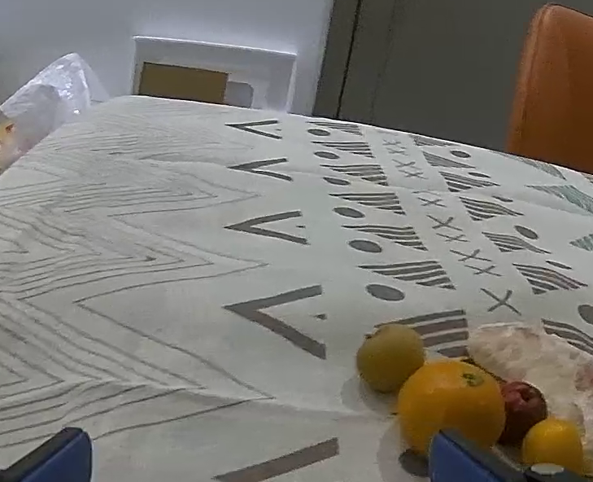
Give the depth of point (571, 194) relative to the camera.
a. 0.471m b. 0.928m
a.
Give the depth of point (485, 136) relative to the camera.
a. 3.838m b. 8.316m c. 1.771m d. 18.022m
c.
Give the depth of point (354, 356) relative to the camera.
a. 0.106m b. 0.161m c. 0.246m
c.
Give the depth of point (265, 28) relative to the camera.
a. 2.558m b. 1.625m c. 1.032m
b.
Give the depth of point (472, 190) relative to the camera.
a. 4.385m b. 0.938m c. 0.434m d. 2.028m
c.
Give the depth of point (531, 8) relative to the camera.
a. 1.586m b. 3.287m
a.
